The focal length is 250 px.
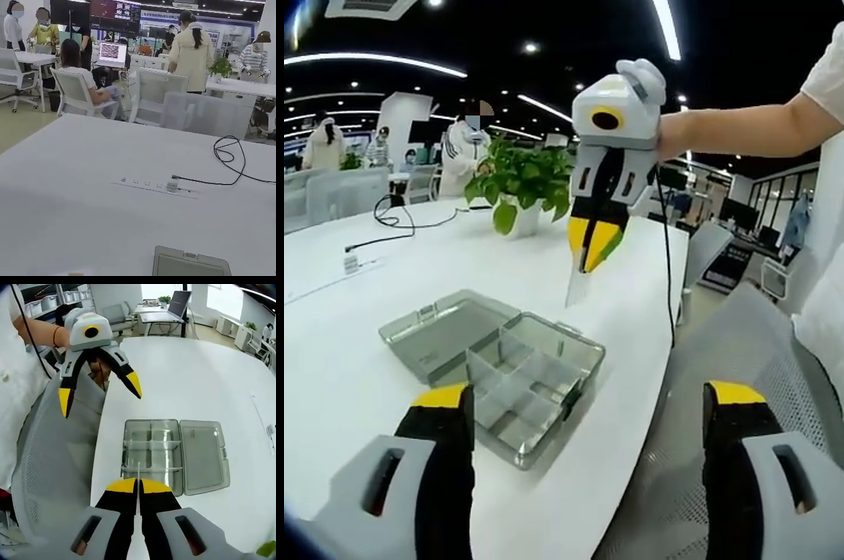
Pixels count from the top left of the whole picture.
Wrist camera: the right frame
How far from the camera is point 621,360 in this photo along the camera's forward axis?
328 millimetres

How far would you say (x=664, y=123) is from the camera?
21.4cm

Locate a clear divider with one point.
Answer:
[578, 284]

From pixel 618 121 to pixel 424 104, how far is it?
603.2 centimetres

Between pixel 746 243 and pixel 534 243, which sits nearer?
pixel 534 243

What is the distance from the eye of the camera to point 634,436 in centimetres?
21.3

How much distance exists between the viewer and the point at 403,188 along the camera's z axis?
7.555 ft

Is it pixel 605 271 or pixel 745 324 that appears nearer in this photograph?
pixel 745 324

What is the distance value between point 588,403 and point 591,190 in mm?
226

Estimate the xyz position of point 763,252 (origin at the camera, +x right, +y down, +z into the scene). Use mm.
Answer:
(2325, -326, 2183)

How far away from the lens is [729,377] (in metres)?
0.207

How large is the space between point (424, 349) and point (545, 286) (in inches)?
11.30

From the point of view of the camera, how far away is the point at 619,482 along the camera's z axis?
16.2cm

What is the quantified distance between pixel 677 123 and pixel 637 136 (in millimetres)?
87

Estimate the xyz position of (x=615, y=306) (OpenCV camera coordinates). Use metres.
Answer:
(0.100, 0.051, 0.465)

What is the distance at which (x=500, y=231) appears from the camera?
2.264 ft

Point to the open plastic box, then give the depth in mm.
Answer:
[552, 426], 175 mm

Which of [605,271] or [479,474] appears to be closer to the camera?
[479,474]

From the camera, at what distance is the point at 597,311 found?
0.440 metres
